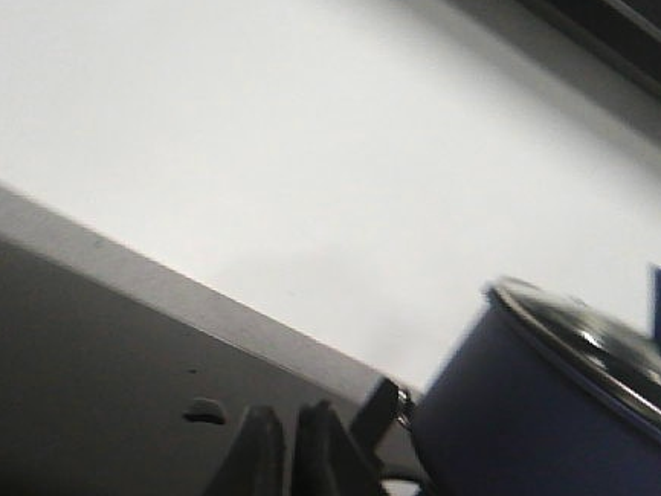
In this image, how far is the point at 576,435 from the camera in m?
0.306

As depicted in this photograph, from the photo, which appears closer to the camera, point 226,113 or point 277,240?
point 226,113

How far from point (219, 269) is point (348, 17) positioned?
0.697ft

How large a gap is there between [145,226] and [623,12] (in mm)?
364

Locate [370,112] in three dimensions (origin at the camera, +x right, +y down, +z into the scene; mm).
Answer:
(30, -102, 565)

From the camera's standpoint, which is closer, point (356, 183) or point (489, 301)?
point (489, 301)

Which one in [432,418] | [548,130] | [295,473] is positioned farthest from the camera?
[548,130]

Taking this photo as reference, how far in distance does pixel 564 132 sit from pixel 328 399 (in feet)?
0.916

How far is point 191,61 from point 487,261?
28.5 centimetres

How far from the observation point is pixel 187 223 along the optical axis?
569 mm

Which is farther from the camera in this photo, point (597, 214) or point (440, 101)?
point (597, 214)

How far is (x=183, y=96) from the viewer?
21.13 inches

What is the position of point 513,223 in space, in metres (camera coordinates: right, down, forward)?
(0.148, -0.020, 0.618)

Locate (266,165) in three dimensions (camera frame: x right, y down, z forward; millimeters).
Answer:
(-48, -62, 565)

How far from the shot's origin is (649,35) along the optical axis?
0.519 metres

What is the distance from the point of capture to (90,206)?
0.552 m

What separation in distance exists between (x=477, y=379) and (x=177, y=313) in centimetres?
23.5

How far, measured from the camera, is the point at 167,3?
1.686ft

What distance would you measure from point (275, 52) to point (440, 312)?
25.2 centimetres

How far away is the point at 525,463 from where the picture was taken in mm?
317

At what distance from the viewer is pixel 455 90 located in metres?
0.573

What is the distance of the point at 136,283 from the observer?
518 mm

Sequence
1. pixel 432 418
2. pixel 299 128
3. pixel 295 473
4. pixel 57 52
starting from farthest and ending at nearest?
pixel 299 128, pixel 57 52, pixel 432 418, pixel 295 473
